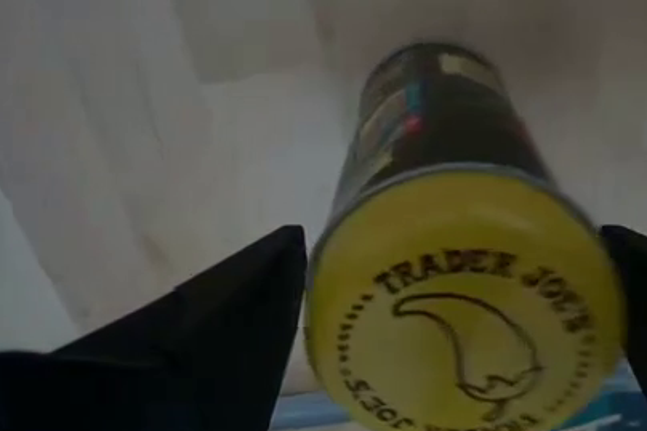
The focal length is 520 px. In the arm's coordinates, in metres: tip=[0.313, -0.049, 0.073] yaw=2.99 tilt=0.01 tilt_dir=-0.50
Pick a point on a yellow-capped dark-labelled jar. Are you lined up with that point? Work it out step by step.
Yellow-capped dark-labelled jar: pixel (454, 268)
Spot straight below the gripper: (452, 243)
Offset right in the picture ≈ -0.003 m
Offset up in the picture ≈ 0.016 m (as if seen from straight overhead; perspective puts the point's pixel below the landing spot)
Picture right, in the arm's axes = (cos(yaw), sin(yaw)) = (cos(2.99), sin(2.99)) = (-0.989, 0.151)
Picture up, in the arm's axes = (-sin(yaw), cos(yaw)) = (-0.151, -0.989)
Move = offset right × picture right + offset up × picture up = -0.003 × (-0.989, 0.151) + 0.016 × (-0.151, -0.989) = (0.001, -0.016) m
New position = tip + move = (0.313, -0.049) + (0.001, -0.016) = (0.314, -0.065) m
Distance to move = √(0.001² + (-0.016)²) = 0.016 m
Lined up (within 0.02 m)? 0.016 < 0.02, so yes
